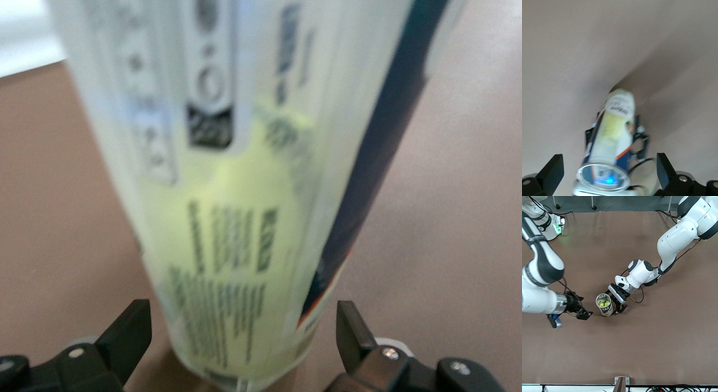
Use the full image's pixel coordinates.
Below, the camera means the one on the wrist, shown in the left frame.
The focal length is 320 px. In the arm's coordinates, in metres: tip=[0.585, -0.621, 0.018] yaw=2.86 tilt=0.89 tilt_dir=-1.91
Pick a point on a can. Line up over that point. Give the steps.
Can: pixel (245, 188)
Going straight down, the gripper lands at: (243, 335)
Error right in the image ~ 0.001 m
Error up in the image ~ -0.034 m (as if seen from straight overhead; perspective puts the point's pixel above the landing spot)
Image right, in the arm's axes = (cos(yaw), sin(yaw)) = (cos(2.86), sin(2.86)) = (-0.961, 0.278)
Image up, in the arm's axes = (-sin(yaw), cos(yaw)) = (-0.278, -0.961)
Move = error right * image right + error up * image up = 0.001 * (-0.961, 0.278) + (-0.034) * (-0.278, -0.961) = (0.008, 0.033) m
New position = tip + move = (0.585, -0.621) + (0.008, 0.033) = (0.593, -0.588) m
Distance to move = sqrt(0.008**2 + 0.033**2) = 0.034 m
Lined up already (within 0.02 m)? 0.034 >= 0.02, so no
